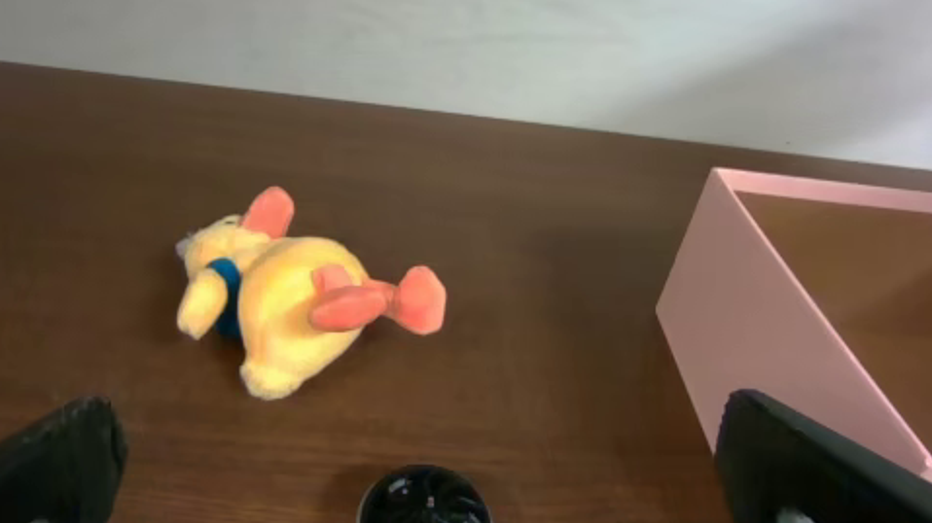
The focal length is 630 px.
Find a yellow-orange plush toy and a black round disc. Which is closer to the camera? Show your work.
Yellow-orange plush toy: at (286, 296), depth ≈ 29.4 cm
Black round disc: at (425, 514), depth ≈ 23.9 cm
Compare the depths: 23.9 < 29.4
Closer: black round disc
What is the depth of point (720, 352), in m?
0.311
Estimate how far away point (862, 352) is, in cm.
37.4
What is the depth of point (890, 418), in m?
0.200
